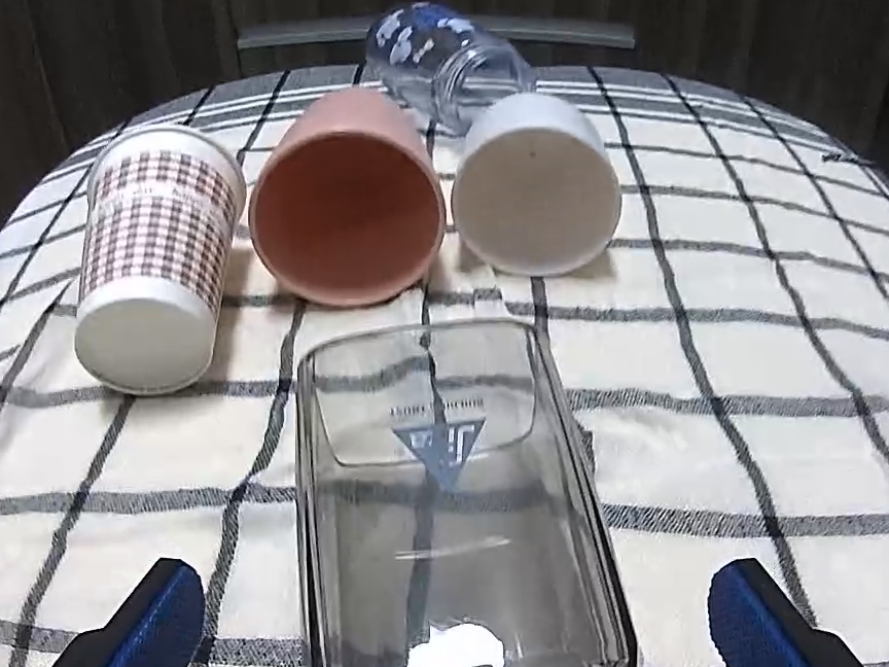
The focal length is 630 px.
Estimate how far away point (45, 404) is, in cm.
21.0
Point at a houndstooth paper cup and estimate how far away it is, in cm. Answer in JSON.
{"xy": [167, 197], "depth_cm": 20.5}
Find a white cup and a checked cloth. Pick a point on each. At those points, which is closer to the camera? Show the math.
White cup: pixel (533, 197), depth ≈ 23.8 cm
Checked cloth: pixel (784, 387), depth ≈ 21.3 cm
Comparison: 21.3 < 23.8
Closer: checked cloth
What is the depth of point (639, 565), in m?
0.166
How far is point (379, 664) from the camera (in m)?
0.101
